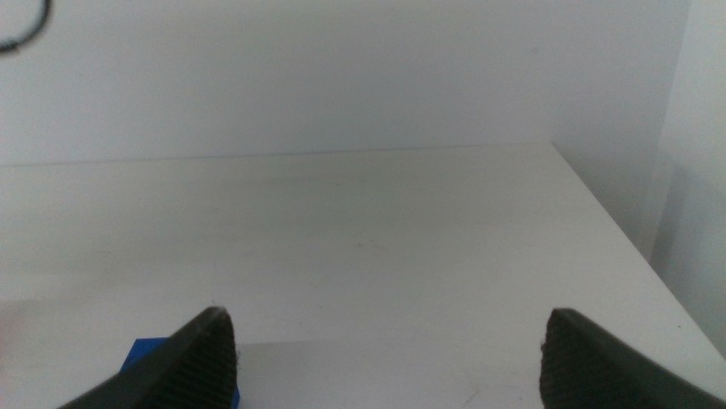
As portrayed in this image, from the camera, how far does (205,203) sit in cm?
55.3

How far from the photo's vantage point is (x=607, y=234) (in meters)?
0.480

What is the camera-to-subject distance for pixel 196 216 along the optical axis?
531 mm

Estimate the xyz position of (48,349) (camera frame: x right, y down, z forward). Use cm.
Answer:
(-22.6, 10.4, 37.0)

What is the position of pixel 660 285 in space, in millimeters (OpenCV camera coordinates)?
(238, 65, 412)

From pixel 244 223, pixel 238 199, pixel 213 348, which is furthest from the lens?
pixel 238 199

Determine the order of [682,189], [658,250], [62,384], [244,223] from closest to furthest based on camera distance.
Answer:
[62,384] → [244,223] → [682,189] → [658,250]

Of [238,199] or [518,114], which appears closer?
[238,199]

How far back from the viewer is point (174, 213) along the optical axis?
538mm

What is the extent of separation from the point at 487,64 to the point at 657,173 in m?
0.274

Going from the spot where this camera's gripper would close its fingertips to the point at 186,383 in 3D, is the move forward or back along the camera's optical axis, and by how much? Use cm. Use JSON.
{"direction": "back", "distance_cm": 2.7}

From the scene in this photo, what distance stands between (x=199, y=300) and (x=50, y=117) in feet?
1.288

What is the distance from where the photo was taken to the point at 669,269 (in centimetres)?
65.7

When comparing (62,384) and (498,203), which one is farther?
(498,203)

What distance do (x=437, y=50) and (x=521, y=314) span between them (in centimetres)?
34.4

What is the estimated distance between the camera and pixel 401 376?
1.107 feet

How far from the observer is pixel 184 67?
615 mm

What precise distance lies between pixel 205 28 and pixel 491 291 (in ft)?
1.420

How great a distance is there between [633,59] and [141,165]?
24.23 inches

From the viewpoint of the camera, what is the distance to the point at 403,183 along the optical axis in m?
0.583

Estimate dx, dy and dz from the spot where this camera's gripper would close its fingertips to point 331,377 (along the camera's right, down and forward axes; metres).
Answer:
(-0.027, 0.082, 0.219)

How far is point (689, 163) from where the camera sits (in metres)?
0.605

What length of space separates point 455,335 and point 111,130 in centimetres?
51.2

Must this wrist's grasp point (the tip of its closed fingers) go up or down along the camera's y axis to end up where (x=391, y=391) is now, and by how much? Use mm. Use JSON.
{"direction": "down", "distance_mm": 88}

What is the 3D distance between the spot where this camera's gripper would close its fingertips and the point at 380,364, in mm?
242

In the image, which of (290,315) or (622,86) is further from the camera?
(622,86)

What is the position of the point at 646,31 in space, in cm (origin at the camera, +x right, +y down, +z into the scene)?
(32.9, -20.0, 59.8)
